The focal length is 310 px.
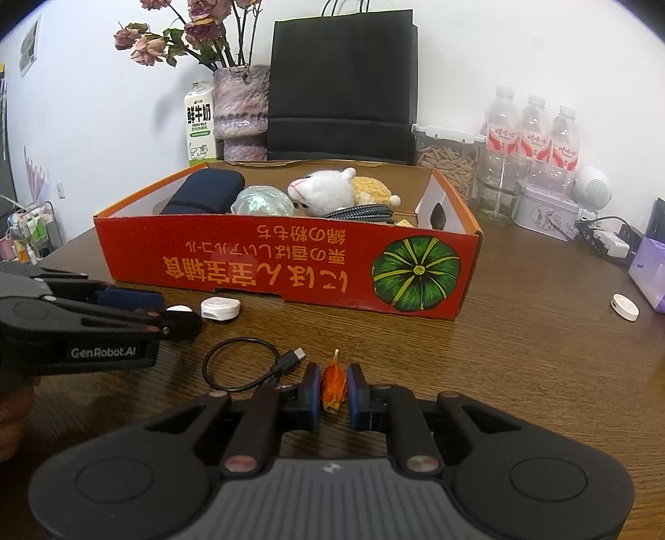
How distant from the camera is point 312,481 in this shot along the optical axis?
5.1 centimetres

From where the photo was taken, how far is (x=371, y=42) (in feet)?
1.16

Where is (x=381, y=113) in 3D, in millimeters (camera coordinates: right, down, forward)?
(75, -291, 413)

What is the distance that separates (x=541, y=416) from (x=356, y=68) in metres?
0.51

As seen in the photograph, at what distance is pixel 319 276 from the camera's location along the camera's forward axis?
0.21 meters

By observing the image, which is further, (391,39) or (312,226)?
(391,39)

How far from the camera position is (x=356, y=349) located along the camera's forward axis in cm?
19.5

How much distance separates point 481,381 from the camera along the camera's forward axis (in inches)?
6.73

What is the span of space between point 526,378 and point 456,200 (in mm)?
157

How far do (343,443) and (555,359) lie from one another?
0.548 ft

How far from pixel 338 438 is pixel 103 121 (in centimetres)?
123.1

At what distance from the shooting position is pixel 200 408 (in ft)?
0.26

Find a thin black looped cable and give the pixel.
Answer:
(245, 366)

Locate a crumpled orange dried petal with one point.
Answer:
(333, 384)

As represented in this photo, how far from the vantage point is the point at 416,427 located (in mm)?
71

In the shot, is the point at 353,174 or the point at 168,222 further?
the point at 353,174

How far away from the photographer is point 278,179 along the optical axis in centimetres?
39.8

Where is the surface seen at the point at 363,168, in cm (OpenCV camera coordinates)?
(3.8, -17.0, 37.1)

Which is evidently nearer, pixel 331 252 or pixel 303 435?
pixel 303 435
